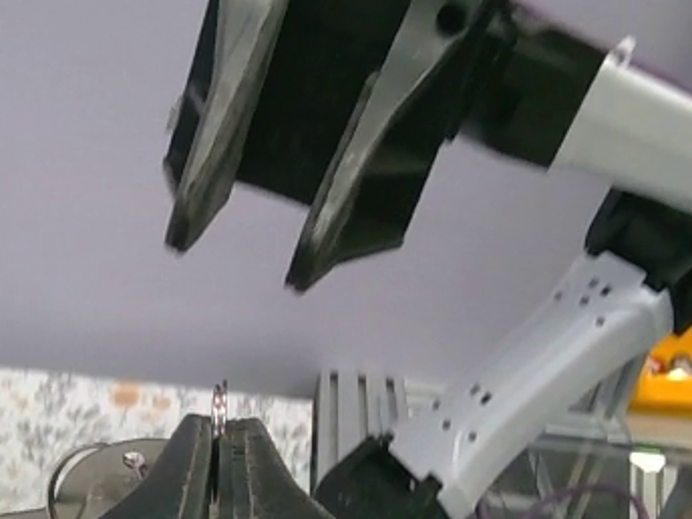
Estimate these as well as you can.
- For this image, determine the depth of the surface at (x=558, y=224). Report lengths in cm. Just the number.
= 78.2
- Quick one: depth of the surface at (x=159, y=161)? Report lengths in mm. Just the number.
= 738
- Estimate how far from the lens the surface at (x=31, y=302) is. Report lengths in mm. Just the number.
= 799
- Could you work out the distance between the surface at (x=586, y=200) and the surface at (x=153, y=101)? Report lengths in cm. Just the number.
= 41.0
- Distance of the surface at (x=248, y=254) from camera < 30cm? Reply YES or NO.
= NO.
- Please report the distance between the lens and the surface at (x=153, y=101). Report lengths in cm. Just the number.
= 71.4
